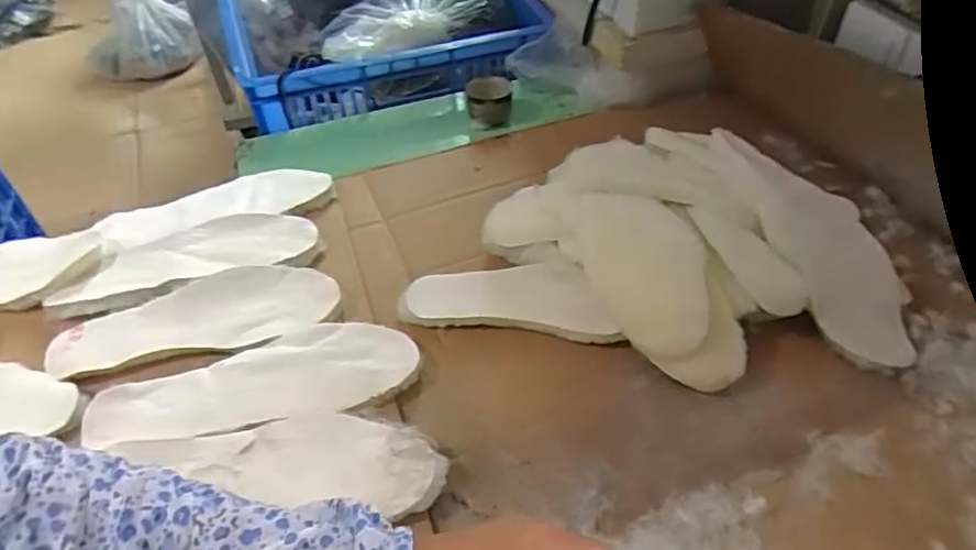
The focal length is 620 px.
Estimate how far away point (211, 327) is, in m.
0.598
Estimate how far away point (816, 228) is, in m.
0.582
